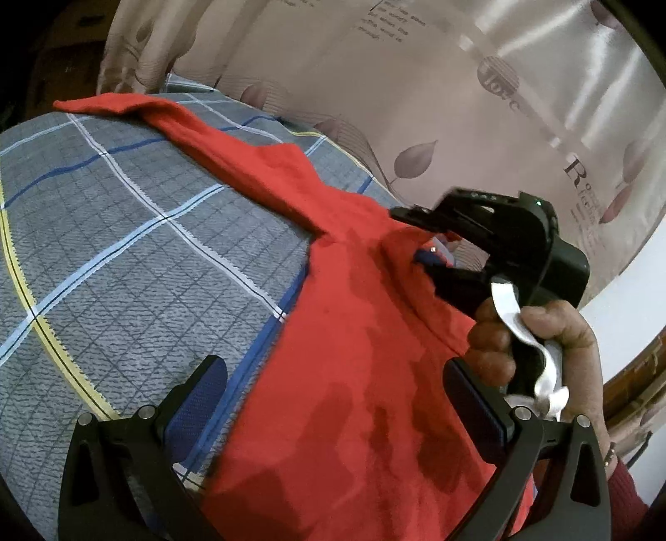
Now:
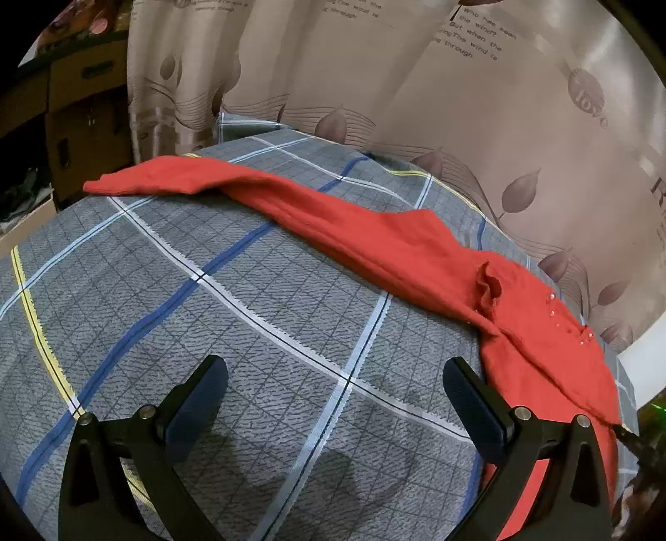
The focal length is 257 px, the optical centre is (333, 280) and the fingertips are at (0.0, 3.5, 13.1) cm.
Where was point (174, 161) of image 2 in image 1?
[118, 96]
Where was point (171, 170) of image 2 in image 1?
[113, 100]
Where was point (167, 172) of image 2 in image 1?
[110, 100]
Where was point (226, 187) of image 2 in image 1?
[143, 111]
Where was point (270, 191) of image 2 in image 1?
[170, 115]
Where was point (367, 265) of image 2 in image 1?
[220, 165]
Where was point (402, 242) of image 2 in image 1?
[264, 165]
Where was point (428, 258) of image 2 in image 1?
[284, 178]
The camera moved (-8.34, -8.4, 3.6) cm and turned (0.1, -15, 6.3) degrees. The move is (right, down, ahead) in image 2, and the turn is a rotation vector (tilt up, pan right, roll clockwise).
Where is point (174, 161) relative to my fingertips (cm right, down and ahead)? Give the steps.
Same point in image 1: (118, 96)
Lens distortion: too large to triangulate
Depth by eye: about 19.2 cm
Right of the camera: about -15.3 cm
Down from the camera: about -11.5 cm
Offset = (right, down, depth) - fingertips = (-15.3, -11.5, 19.2) - (0.0, 3.5, 13.1) = (-15.3, -15.0, 6.1) cm
Between the fingers? no
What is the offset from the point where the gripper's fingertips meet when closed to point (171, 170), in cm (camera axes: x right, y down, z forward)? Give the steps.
Same point in image 1: (113, 100)
Lens distortion: too large to triangulate
Depth by eye: about 18.2 cm
Right of the camera: about -14.6 cm
Down from the camera: about -10.0 cm
Offset = (right, down, depth) - fingertips = (-14.6, -10.0, 18.2) - (0.0, 3.5, 13.1) = (-14.6, -13.5, 5.1) cm
Between the fingers? no
